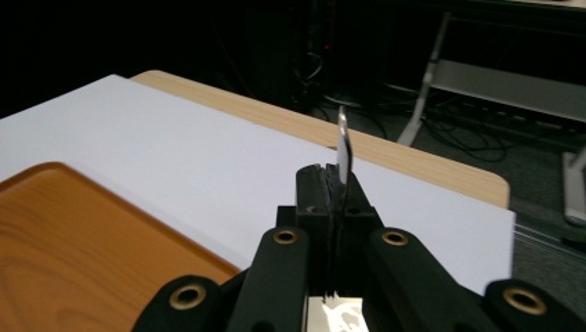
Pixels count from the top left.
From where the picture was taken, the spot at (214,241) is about 34.3 cm away.
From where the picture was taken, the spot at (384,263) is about 6.2 cm away.
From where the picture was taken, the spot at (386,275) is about 6.1 cm away.
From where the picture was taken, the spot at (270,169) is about 43.4 cm away.
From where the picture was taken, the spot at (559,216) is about 122.2 cm away.
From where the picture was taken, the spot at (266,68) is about 153.5 cm away.
